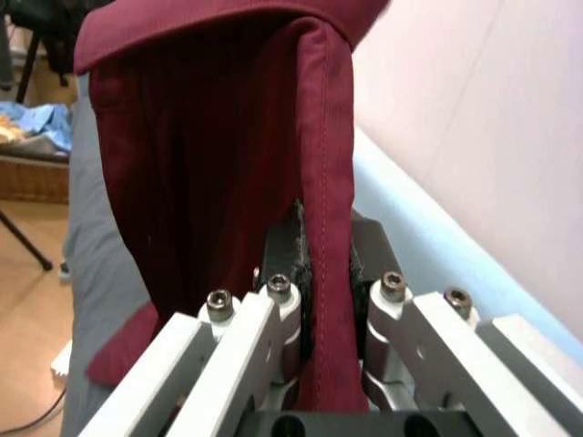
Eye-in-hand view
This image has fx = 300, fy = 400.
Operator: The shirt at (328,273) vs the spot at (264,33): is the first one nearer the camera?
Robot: yes
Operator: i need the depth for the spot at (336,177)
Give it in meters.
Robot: 0.108 meters
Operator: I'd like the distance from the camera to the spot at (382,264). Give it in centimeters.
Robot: 9.9 centimeters
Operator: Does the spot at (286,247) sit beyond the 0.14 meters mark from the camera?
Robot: no
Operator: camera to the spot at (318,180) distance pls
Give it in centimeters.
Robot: 10.8 centimeters
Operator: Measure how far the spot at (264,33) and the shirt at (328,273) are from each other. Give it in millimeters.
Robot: 89 millimeters
